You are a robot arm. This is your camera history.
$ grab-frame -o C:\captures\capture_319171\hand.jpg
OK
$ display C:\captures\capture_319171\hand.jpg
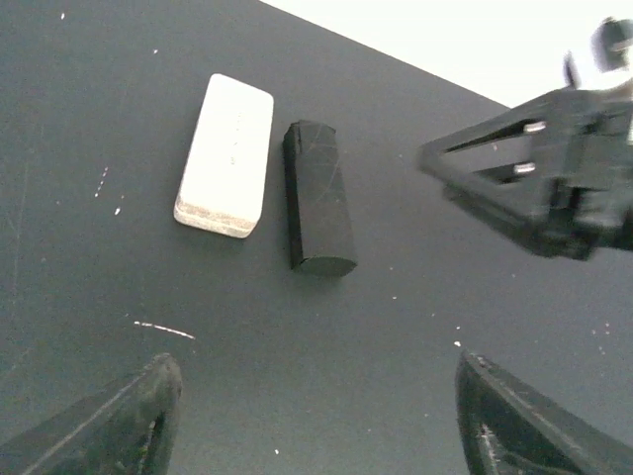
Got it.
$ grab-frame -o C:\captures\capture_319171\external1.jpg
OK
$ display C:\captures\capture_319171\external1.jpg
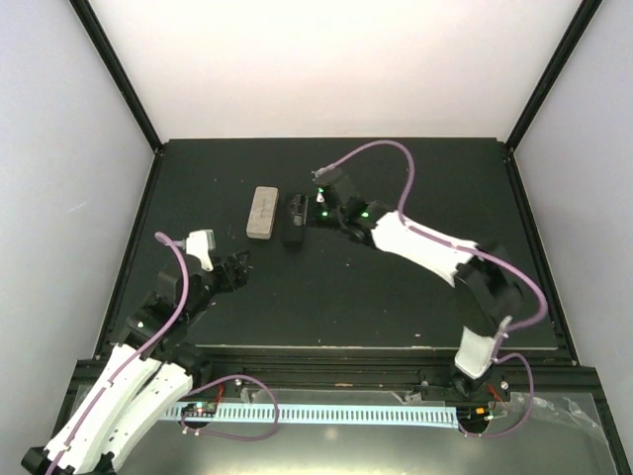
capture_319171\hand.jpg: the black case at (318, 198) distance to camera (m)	0.361
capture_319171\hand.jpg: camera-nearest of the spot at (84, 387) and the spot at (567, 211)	spot at (567, 211)
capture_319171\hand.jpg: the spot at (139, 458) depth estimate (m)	0.080
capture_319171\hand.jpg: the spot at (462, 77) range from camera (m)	0.683
